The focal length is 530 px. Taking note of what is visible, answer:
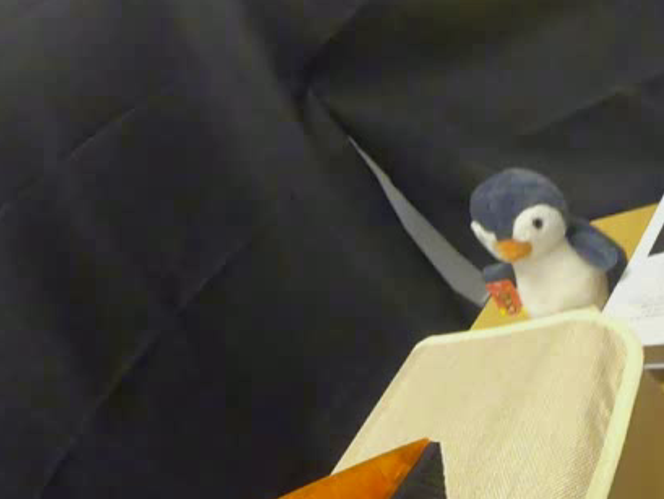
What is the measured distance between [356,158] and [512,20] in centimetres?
54.6

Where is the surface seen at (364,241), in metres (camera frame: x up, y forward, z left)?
(0.020, 1.138, -0.069)

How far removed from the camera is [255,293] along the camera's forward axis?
1.055 metres

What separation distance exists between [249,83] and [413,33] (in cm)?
42.2

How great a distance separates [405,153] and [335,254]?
27.5 cm

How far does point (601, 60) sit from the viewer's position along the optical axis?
63.4cm

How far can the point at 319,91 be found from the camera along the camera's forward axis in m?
1.143

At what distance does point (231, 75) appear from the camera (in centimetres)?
111.8

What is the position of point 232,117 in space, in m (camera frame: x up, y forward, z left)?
(0.304, 1.105, 0.230)

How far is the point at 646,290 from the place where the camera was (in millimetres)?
418

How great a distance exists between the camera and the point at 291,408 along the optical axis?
1020 millimetres

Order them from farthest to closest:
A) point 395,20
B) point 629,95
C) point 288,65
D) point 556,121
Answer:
point 288,65 > point 395,20 > point 556,121 > point 629,95

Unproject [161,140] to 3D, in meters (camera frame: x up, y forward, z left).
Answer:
(0.237, 1.050, 0.372)

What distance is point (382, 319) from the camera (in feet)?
3.646

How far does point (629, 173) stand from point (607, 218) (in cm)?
9.2

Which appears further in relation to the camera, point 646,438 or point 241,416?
point 241,416

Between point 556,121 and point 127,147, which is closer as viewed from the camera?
point 556,121

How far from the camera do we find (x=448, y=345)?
0.433 metres

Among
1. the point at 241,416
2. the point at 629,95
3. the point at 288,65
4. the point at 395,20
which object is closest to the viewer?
the point at 629,95

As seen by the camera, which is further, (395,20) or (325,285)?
(325,285)

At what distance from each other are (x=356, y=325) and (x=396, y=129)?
0.457 metres

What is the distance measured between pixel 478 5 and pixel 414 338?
0.758m

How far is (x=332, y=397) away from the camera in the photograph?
104.9cm
